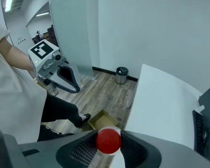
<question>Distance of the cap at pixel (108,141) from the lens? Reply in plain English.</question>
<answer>75 millimetres from the camera.</answer>
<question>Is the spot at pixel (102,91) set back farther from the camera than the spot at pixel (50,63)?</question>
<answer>yes</answer>
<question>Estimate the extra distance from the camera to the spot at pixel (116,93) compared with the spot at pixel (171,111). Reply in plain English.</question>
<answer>Just about 1029 millimetres.</answer>
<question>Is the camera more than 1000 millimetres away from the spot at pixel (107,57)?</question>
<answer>yes</answer>
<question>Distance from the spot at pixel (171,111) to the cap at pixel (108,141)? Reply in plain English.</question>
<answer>It's about 424 millimetres.</answer>
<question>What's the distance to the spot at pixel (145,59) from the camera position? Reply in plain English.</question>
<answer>Somewhere near 1124 millimetres.</answer>
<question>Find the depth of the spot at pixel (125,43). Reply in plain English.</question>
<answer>Its depth is about 1126 millimetres.</answer>
